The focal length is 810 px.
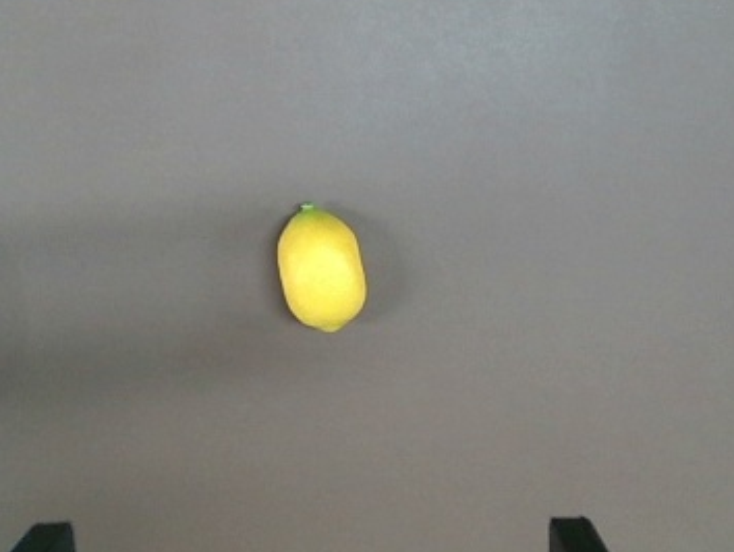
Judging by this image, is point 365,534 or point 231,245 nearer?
point 231,245

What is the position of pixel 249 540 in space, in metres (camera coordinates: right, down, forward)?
(-0.095, 0.213, 0.656)

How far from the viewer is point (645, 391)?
2.081 ft

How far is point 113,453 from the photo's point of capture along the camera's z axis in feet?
2.095

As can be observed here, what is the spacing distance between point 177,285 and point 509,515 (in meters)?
0.321

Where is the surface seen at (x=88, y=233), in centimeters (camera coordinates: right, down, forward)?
(-20.9, -3.2, 60.1)

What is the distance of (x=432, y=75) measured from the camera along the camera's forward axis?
580 mm

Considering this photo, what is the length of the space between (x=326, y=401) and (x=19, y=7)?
36.9cm

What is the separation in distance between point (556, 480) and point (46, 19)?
1.716ft

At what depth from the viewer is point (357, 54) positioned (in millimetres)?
576

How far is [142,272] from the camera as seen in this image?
608mm

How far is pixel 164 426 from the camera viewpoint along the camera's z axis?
2.082 ft

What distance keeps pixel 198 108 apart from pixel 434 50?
0.177 metres

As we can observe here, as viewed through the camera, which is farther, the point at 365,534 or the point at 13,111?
the point at 365,534

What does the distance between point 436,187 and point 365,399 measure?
174 millimetres

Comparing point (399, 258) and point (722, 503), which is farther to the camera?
point (722, 503)

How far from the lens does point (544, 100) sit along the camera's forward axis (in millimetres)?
585

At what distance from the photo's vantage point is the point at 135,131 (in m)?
0.585

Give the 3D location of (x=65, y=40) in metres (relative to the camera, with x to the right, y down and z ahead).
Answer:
(-0.218, -0.170, 0.570)

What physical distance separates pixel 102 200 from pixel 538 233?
327 mm

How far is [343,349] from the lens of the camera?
0.624 metres
